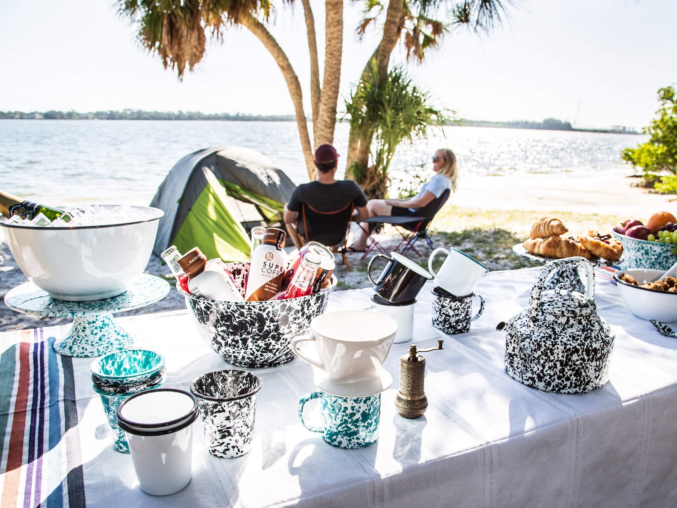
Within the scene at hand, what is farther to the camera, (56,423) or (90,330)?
(90,330)

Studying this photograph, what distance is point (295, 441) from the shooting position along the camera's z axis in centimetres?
75

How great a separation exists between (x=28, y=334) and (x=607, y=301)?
1770mm

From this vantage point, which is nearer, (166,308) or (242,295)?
(242,295)

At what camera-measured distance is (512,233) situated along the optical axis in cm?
662

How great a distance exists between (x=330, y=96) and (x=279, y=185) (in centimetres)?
146

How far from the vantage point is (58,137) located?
1491 inches

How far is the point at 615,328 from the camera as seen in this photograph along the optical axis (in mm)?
1276

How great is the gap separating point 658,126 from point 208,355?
16.8 metres

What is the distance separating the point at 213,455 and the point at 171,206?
184 inches

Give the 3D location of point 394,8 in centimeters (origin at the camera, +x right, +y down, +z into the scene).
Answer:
(77, -337, 615)

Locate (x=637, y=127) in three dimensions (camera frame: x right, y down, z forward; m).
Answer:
(9.97, -4.23, 15.27)

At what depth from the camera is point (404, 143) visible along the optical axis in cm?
674

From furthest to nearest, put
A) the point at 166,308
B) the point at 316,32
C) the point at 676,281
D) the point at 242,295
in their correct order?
1. the point at 316,32
2. the point at 166,308
3. the point at 676,281
4. the point at 242,295

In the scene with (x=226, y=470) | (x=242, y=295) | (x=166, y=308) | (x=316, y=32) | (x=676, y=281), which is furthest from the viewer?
(x=316, y=32)

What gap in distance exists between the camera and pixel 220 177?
531cm

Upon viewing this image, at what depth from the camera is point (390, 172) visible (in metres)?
7.79

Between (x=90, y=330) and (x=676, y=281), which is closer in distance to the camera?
(x=90, y=330)

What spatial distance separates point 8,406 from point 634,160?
17.5 meters

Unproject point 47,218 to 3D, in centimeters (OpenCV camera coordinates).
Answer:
(-70, -9, 105)

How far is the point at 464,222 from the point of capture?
7615mm

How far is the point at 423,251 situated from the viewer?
5564 millimetres

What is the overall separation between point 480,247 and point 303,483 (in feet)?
18.0
